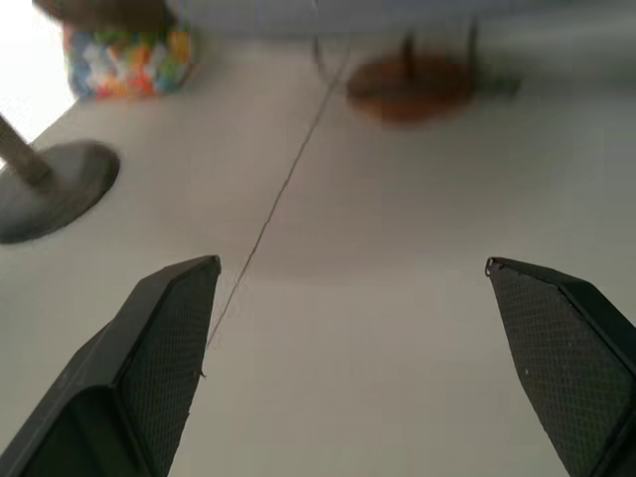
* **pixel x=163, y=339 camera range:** 0.069 meters
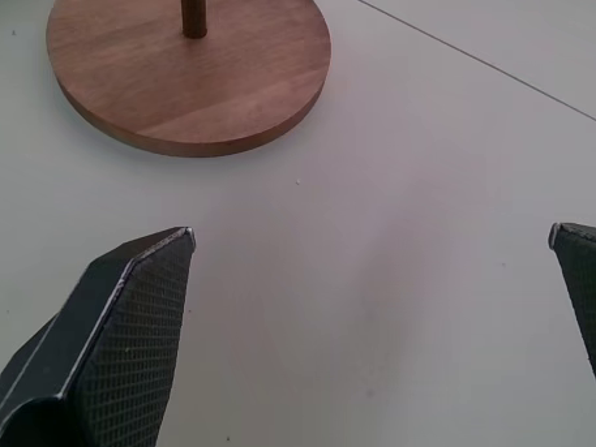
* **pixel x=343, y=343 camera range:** 0.175 meters
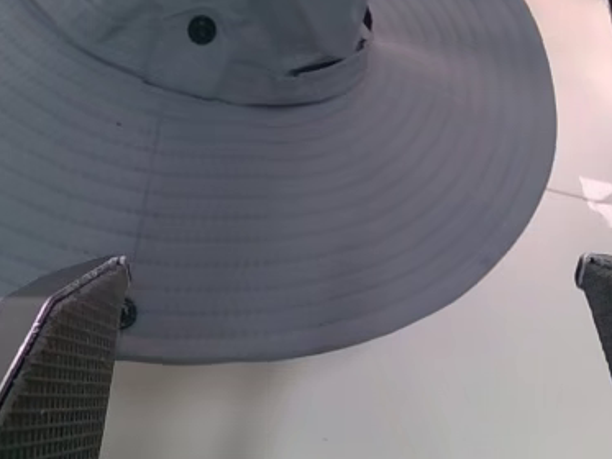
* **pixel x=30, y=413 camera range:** 0.065 meters
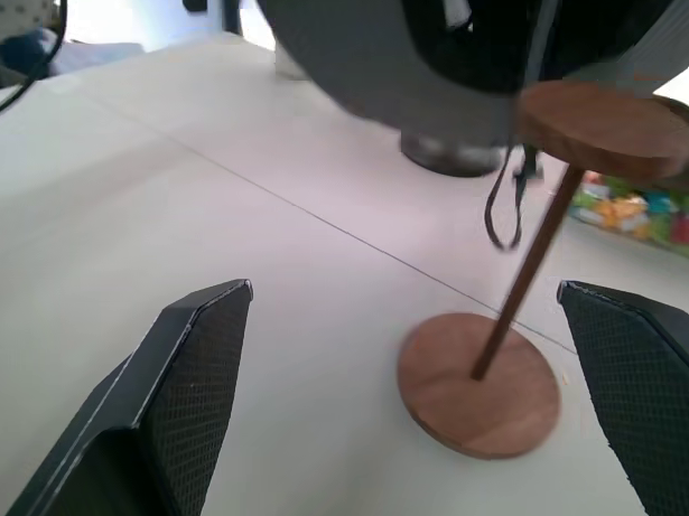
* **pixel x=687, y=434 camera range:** 0.065 meters
